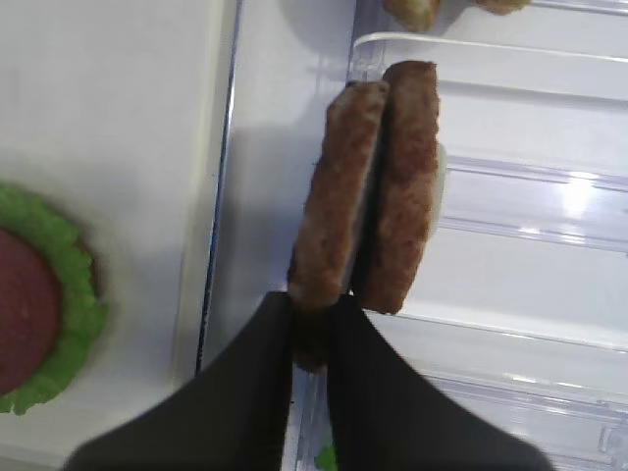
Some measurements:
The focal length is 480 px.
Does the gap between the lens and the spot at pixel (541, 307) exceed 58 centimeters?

no

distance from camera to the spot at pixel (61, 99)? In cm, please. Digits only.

24.0

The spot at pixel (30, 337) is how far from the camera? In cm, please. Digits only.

22.6

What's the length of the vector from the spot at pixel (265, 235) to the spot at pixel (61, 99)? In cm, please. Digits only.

12.1

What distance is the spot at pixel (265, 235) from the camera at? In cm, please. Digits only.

24.2

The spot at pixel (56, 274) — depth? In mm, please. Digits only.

230

